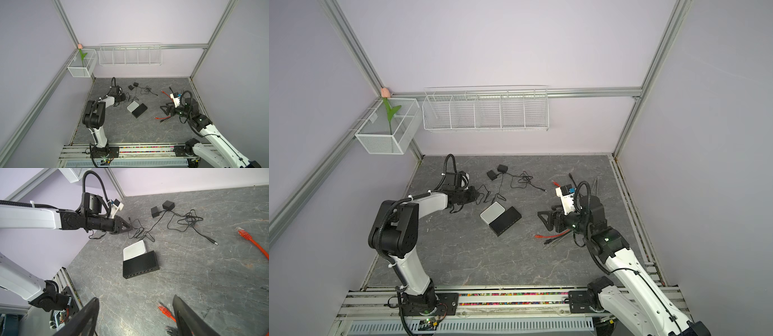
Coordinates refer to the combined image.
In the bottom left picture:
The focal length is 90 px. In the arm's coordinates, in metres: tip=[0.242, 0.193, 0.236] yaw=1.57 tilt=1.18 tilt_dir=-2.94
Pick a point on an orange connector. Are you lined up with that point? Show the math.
Orange connector: pixel (164, 311)
Going straight down, the gripper lands at: (172, 317)
Gap right in the image ≈ -0.015 m
Gap up in the image ≈ 0.013 m
Image right, in the arm's axes = (cos(yaw), sin(yaw)) = (cos(1.57), sin(1.57)) = (0.001, 1.000)
Image up, in the arm's axes = (-sin(yaw), cos(yaw)) = (-1.000, 0.001)
Move = gap right × image right + gap up × image up = -0.015 × (0.001, 1.000) + 0.013 × (-1.000, 0.001) = (-0.013, -0.015) m
New position = tip + move = (0.242, 0.193) + (-0.013, -0.015) = (0.229, 0.178) m
Length of the move = √((-0.013)² + (-0.015)²) = 0.01985 m
Lined up (within 0.02 m)? 0.01985 < 0.02, so yes
